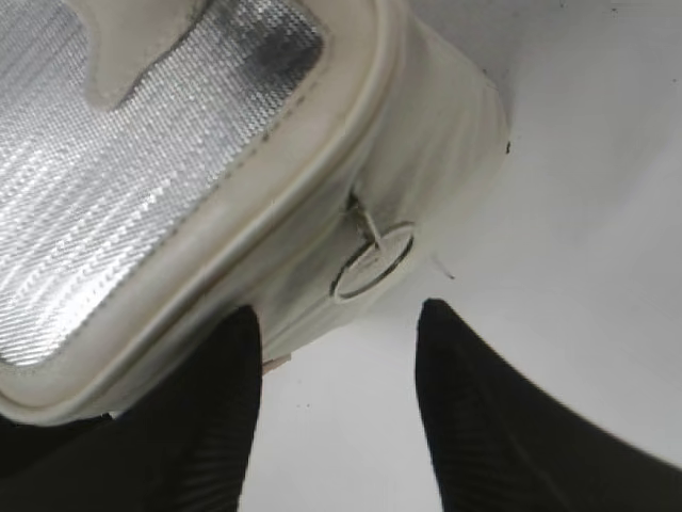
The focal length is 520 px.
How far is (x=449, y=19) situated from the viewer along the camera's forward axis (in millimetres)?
220

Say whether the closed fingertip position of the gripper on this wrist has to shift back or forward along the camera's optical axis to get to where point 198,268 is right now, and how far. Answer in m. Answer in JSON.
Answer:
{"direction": "back", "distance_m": 0.024}

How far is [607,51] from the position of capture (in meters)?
0.198

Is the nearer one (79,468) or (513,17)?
(79,468)

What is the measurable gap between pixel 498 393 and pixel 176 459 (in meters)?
0.047

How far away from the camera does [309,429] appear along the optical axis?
25.4cm

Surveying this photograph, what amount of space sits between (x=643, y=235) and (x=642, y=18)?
7.9 centimetres

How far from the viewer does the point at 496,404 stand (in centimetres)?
7.8

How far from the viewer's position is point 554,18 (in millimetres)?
205

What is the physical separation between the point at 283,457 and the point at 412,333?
94 millimetres

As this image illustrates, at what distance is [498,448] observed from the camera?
0.069 meters

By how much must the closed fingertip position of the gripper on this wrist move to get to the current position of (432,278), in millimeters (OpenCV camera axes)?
(40, -7, 107)

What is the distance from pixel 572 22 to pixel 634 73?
0.030m

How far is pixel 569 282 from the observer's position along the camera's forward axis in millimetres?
206

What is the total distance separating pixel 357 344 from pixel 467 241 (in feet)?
0.229

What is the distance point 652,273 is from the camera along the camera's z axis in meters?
0.195

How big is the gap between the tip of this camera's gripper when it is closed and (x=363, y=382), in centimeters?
12.9

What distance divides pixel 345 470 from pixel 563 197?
0.514 ft

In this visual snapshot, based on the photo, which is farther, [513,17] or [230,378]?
[513,17]

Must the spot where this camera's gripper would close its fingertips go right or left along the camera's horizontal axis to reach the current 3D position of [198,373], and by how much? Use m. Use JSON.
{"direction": "left", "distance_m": 0.023}

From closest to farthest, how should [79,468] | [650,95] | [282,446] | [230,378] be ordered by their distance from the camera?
1. [79,468]
2. [230,378]
3. [650,95]
4. [282,446]

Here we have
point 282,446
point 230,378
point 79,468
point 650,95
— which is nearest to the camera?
point 79,468

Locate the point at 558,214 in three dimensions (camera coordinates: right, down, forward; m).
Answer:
(0.085, -0.008, 0.207)

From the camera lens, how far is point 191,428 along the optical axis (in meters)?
0.073

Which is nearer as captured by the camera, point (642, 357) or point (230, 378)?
point (230, 378)

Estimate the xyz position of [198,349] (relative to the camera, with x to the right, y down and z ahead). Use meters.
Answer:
(-0.027, 0.021, 0.096)

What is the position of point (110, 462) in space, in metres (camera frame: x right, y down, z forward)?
(-0.028, 0.028, 0.064)
